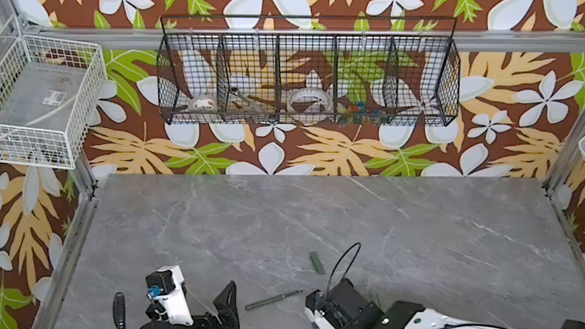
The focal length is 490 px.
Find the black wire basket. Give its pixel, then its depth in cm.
(222, 71), 98.5 cm
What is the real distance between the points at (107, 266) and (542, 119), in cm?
104.1
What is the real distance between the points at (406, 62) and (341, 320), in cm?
55.6
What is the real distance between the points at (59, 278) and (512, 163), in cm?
112.3
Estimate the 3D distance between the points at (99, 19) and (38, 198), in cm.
39.9
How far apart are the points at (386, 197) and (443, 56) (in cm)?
36.5
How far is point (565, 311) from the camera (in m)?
1.009
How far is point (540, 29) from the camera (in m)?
0.944
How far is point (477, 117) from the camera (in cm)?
112.0
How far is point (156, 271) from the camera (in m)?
0.714
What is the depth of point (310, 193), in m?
1.222
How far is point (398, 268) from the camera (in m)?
1.064
